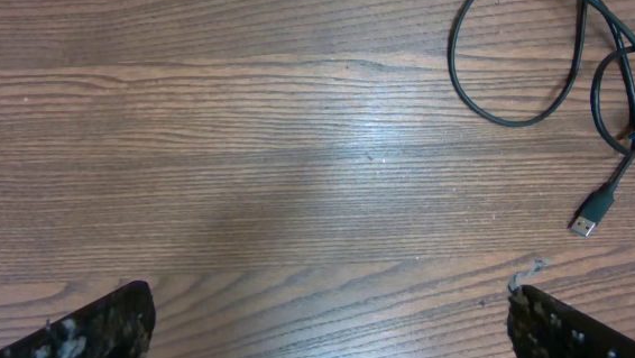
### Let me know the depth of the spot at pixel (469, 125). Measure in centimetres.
28.0 cm or so.

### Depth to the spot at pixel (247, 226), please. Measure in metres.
The depth is 0.283 m.

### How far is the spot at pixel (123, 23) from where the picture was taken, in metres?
The camera is 0.280 m from the spot at pixel (123, 23).

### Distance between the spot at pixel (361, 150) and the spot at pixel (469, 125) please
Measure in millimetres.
It comes to 88 mm.

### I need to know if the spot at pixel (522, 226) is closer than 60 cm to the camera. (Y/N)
Y.

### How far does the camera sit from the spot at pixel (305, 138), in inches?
Close to 11.1 in.

